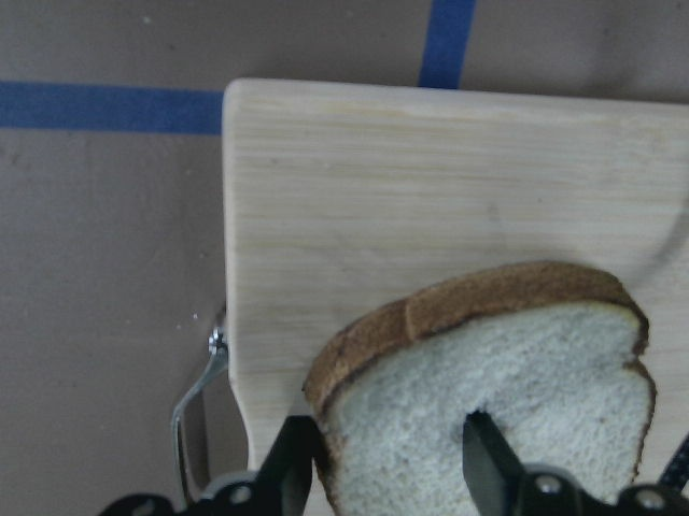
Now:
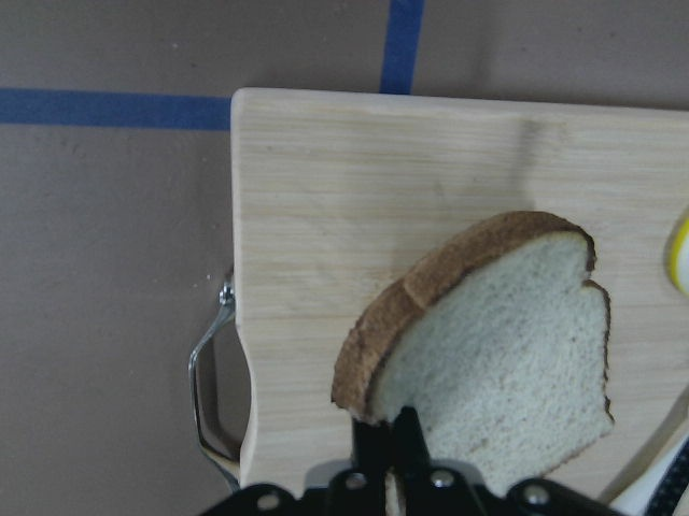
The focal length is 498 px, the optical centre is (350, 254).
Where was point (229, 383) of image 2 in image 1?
[222, 437]
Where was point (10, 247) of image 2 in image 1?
out of view
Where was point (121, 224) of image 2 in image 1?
[81, 253]
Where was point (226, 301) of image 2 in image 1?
[217, 350]
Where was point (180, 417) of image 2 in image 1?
[163, 475]
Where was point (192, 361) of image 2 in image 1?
[176, 414]
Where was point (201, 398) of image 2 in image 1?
[189, 454]
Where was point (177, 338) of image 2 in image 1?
[157, 388]
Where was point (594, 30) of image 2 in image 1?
out of view
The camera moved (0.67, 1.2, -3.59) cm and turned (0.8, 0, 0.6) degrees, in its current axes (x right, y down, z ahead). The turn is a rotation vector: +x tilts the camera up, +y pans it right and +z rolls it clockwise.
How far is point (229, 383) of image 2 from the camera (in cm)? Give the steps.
Match in image 1: (222, 437)
Lens distortion: small
With the camera's turn undone = (222, 437) rotated by (-0.8, 0, -0.6) degrees = (223, 446)
Parallax in y = 446 - 383 = 63 px
Pixels from centre = 446 - 254 = 192 px
Depth = (focal length * move down - pixels from centre * move ahead) / parallax = (498 * 1.2 - 192 * (-3.59)) / 63 = (597.6 - (-689.28)) / 63 = 1286.88 / 63 = 20.4 cm
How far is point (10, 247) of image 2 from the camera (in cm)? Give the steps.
Match in image 1: out of view, so can't triangulate
Depth ~ 15.7 cm
